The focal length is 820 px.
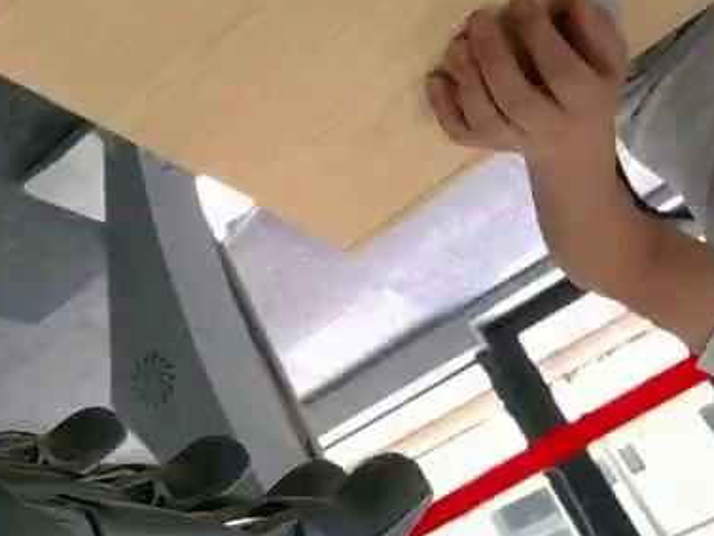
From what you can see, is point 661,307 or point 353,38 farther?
point 661,307

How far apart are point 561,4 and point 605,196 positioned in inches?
8.19

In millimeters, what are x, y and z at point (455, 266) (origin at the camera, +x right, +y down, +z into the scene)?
(345, -6, 3110)

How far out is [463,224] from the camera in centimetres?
281.4

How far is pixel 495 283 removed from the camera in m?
3.491

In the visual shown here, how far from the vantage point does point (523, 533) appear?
3.608 m

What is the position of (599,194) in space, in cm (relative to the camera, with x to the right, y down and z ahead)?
(18.6, -5.8, 68.9)

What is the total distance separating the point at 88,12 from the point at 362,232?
354mm

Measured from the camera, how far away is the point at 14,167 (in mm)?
1504

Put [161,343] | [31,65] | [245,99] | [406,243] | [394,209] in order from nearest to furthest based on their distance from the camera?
[31,65] → [245,99] → [394,209] → [161,343] → [406,243]

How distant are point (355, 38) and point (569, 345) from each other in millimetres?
3598

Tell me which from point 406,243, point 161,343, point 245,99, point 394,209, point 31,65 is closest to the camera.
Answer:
point 31,65

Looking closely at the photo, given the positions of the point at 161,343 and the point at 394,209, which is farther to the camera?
the point at 161,343

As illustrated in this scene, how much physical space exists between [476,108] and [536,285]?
3.191m

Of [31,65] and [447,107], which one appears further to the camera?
[447,107]

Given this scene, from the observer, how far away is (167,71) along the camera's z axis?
397mm

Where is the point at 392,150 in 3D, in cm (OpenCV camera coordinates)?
(2.3, -8.1, 57.9)

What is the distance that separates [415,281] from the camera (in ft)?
9.970

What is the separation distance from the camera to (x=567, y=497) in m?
3.325

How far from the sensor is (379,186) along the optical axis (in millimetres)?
613

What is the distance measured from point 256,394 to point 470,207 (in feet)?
4.848

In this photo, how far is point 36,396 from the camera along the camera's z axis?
2378mm

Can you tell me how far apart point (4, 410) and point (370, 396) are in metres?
1.707
